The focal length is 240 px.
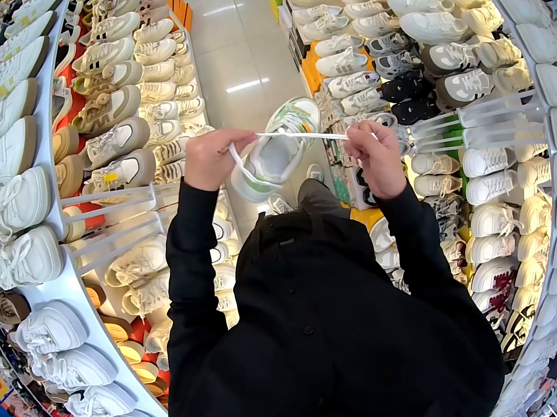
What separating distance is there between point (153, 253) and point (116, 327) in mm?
257

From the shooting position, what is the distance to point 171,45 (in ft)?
2.467

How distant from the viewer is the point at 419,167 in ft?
2.730

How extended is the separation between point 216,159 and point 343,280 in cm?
23.8

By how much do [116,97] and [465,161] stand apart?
0.982 meters

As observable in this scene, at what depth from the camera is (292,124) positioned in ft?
1.167

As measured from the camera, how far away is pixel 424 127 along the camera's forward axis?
2.581 feet

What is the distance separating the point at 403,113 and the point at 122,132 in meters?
0.955

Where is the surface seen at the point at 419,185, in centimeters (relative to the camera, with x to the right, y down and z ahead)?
(58.4, -9.8, 85.0)

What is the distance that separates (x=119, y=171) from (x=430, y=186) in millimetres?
1068

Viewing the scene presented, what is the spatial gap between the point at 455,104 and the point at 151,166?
86.0cm

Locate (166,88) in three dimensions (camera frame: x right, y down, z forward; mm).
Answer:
(-441, -484, 775)

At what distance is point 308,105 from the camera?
1.394 feet

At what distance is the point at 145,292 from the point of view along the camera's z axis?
0.508 meters

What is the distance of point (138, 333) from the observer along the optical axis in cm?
55.1

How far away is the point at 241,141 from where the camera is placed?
1.059ft

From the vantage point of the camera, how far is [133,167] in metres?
0.497

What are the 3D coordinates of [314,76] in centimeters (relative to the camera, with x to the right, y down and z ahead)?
(18.8, -68.3, 107.5)
